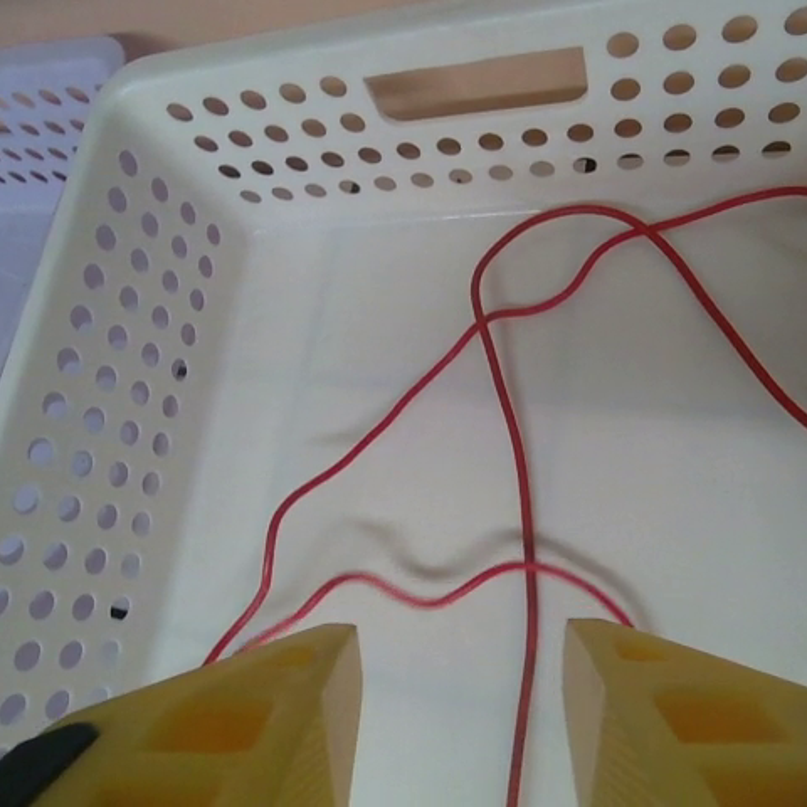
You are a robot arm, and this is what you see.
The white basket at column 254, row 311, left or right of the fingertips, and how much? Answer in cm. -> left by 8.1 cm
